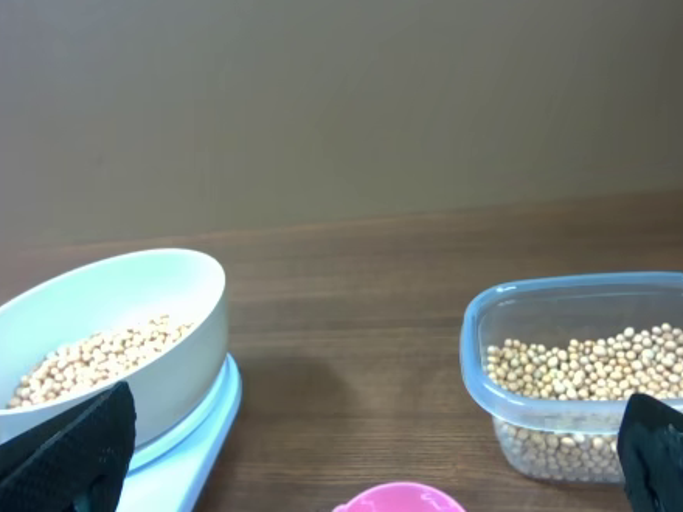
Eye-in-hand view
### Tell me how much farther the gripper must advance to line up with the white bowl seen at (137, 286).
267 mm

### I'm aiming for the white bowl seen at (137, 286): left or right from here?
left

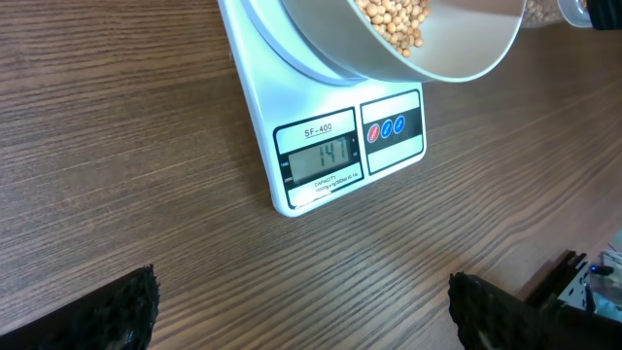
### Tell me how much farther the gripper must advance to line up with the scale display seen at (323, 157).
128 mm

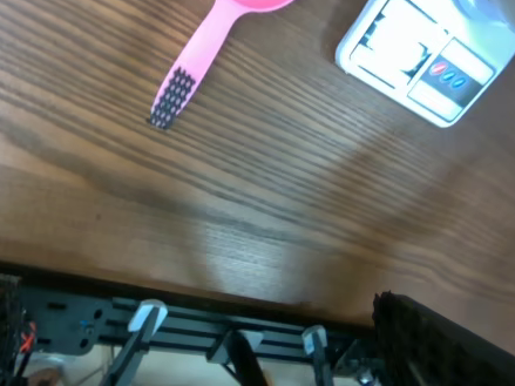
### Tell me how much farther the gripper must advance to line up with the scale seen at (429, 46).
241 mm

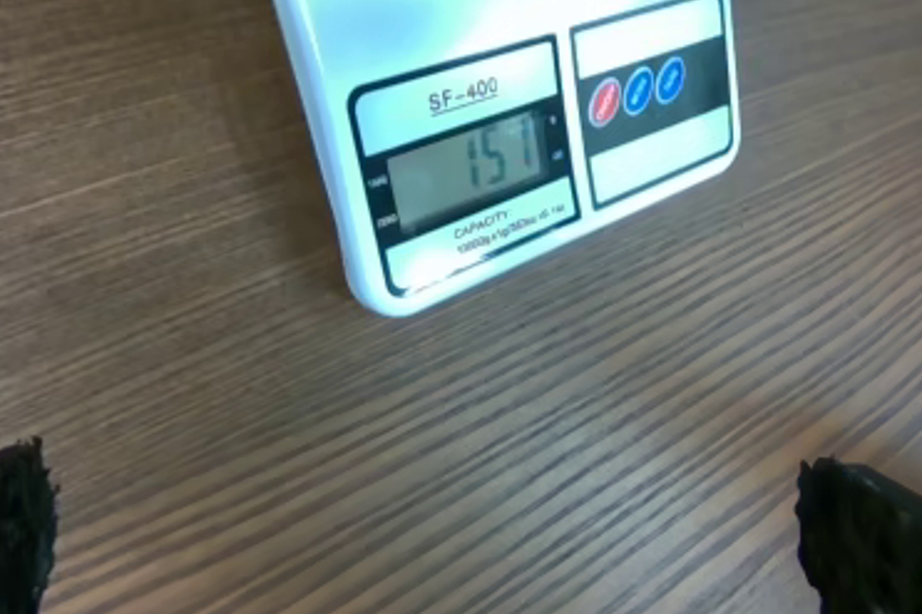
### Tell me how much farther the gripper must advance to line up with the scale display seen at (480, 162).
129 mm

